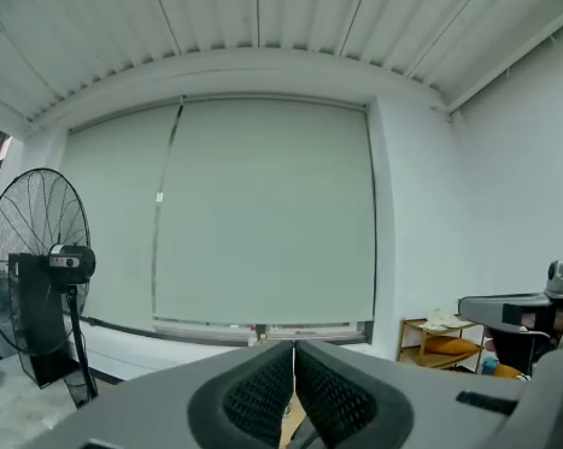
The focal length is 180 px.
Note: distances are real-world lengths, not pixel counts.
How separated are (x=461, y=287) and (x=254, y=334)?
1.900 meters

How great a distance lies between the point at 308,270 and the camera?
1.457m

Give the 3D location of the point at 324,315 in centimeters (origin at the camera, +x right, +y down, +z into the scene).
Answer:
(36.1, 76.6, 137.0)

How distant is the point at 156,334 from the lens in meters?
1.366

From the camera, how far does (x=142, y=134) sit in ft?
5.700

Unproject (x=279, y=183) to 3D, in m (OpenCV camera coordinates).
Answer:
(-0.023, -0.366, 1.626)

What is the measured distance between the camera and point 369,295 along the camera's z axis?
1411 millimetres

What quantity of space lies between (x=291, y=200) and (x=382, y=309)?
120.5 cm

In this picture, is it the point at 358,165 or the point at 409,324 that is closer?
the point at 409,324

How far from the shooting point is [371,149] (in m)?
1.717

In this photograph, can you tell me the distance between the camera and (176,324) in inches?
58.04

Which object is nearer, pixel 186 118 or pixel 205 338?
pixel 205 338

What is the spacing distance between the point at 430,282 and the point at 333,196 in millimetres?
1119

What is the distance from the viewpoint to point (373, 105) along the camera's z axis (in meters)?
1.717

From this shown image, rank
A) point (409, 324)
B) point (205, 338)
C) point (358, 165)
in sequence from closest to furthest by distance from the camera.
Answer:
point (409, 324), point (205, 338), point (358, 165)

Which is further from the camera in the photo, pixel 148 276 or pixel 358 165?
pixel 358 165

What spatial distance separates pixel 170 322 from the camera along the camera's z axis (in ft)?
4.685

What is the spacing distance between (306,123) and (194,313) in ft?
6.858

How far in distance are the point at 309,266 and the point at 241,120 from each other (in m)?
1.582

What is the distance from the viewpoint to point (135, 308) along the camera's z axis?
53.57 inches

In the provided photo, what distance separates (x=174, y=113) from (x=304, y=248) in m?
2.041

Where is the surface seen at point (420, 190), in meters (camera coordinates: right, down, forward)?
(1.216, -0.341, 1.374)

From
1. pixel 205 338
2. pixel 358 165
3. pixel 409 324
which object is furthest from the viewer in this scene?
pixel 358 165
